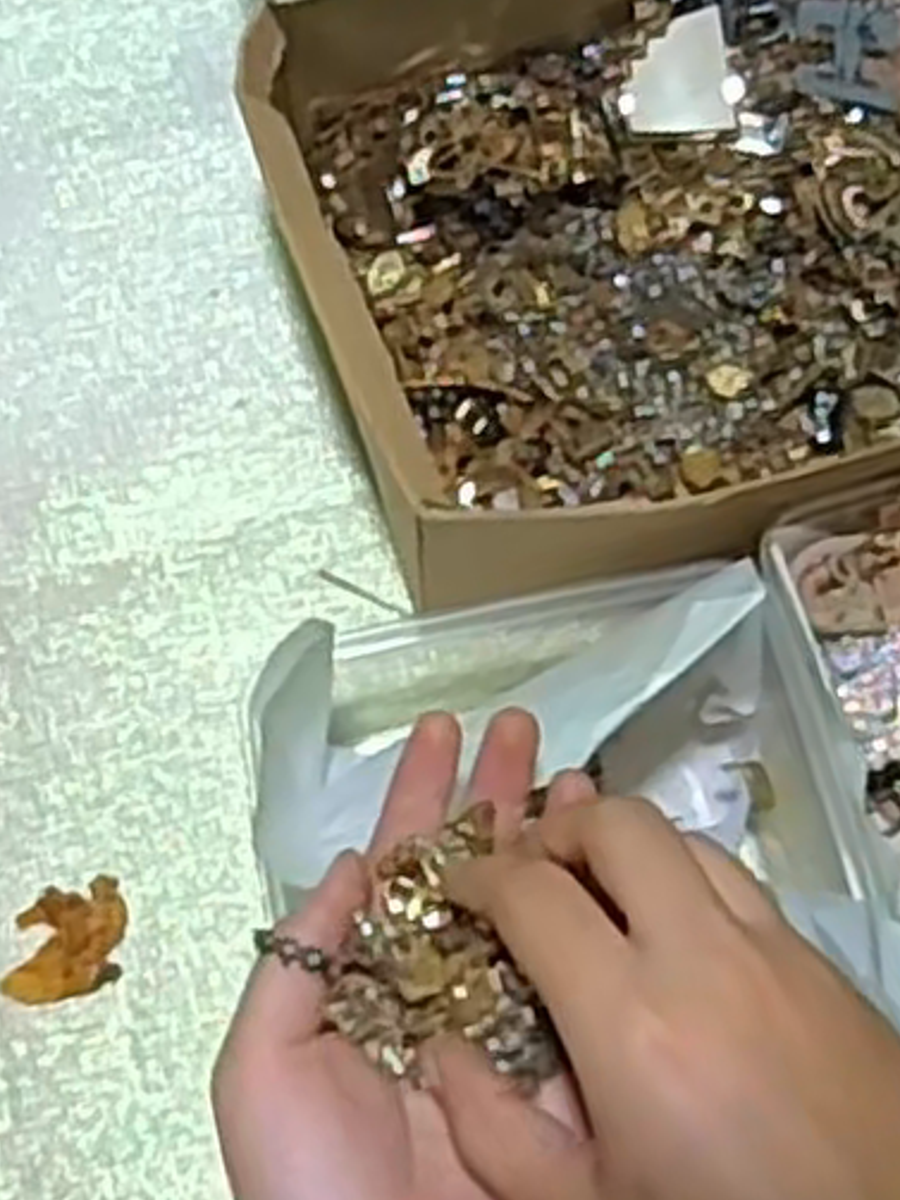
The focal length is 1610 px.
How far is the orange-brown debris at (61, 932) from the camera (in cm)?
50.1
